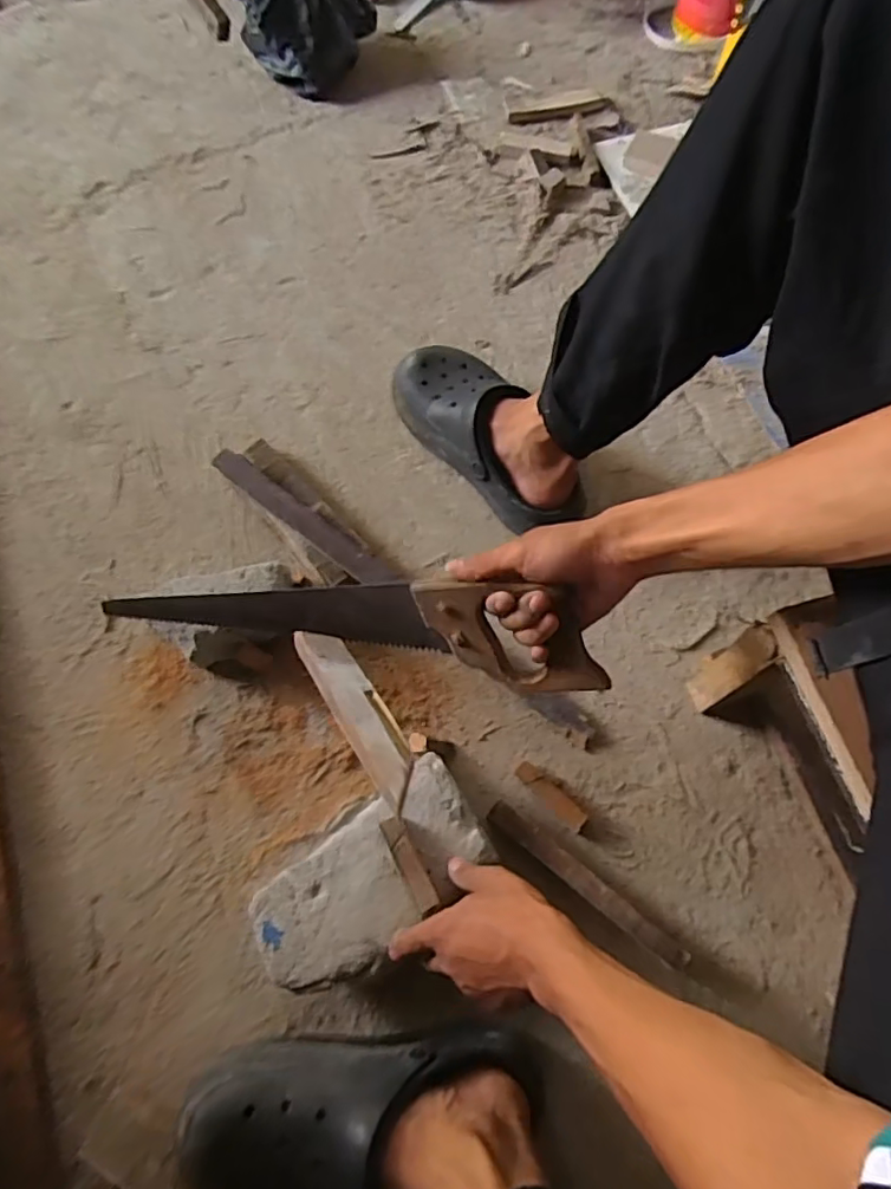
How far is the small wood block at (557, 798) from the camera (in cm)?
64.4
